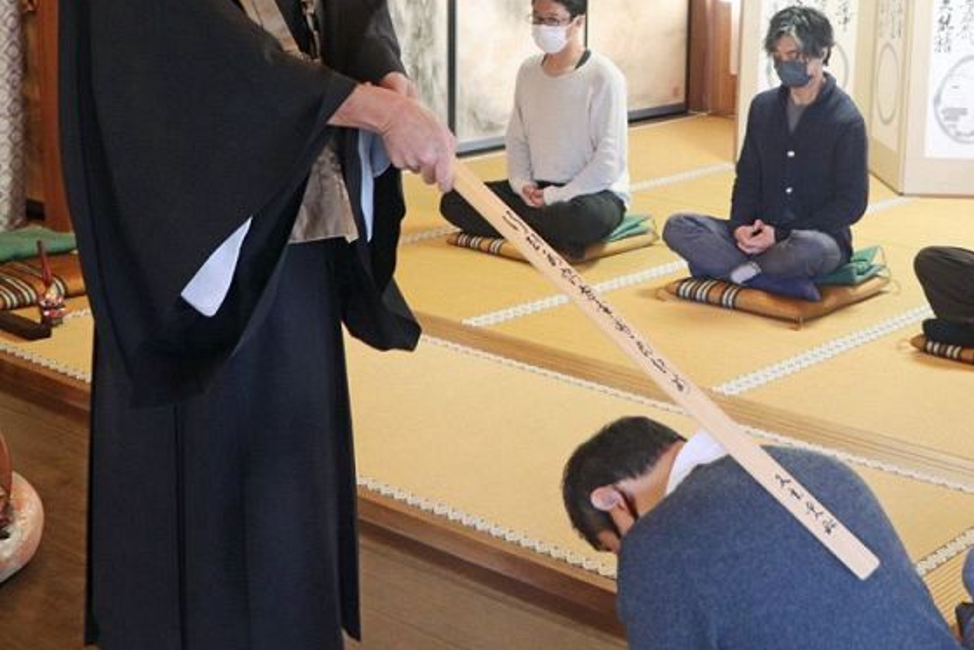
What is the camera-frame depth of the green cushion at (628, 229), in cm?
622.7
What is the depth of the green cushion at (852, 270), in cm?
557.4
